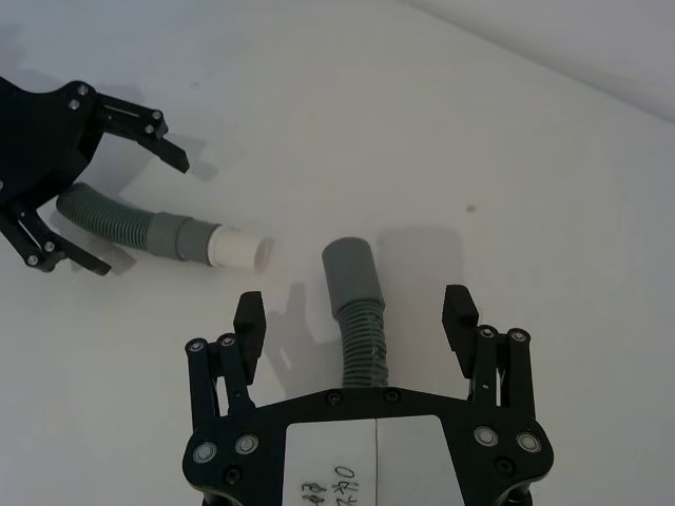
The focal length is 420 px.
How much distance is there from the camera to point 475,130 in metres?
0.277

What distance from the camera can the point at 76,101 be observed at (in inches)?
8.56

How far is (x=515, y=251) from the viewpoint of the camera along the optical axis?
0.230 meters

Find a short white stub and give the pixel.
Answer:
(237, 250)

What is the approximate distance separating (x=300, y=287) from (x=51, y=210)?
0.188 meters

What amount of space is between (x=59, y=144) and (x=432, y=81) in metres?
0.243

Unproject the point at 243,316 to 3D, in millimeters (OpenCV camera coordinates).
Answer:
(-37, 24, 157)

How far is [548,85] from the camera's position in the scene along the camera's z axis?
29.0 centimetres

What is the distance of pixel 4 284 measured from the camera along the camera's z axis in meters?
0.256

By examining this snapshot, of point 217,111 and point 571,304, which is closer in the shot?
point 571,304

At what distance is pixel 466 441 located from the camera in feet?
0.333

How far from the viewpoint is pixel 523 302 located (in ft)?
0.708

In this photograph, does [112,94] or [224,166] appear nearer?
[224,166]

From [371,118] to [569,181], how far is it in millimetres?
134

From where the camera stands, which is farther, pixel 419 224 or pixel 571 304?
pixel 419 224

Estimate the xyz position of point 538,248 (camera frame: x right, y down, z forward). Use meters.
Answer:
(0.111, -0.002, 0.230)

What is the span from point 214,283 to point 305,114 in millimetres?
141

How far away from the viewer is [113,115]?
229 mm
